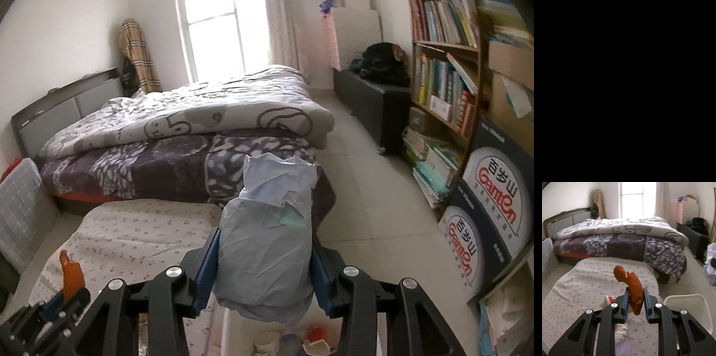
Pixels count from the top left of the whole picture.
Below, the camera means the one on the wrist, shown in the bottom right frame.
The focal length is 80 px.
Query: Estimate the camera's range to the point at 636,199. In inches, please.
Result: approx. 71.5 in
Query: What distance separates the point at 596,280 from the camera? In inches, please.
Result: approx. 15.2 in
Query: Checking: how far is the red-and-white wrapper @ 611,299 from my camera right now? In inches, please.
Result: approx. 8.8 in
